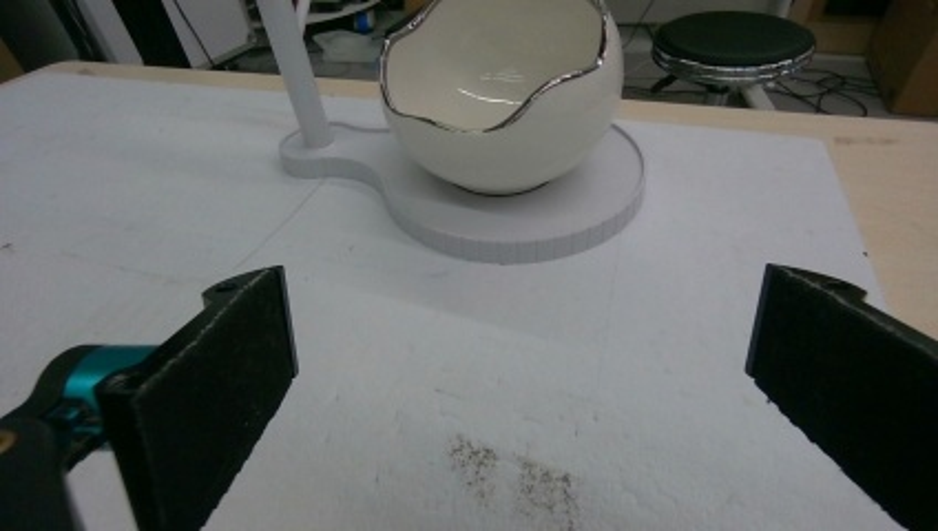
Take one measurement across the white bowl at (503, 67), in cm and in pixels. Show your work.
Physical span ≈ 12.5 cm
Opposite edges: (383, 97), (618, 97)
Apparent span = 618 - 383 = 235 px
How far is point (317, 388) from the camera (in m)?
0.212
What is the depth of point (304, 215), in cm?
30.8
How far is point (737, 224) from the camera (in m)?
0.274
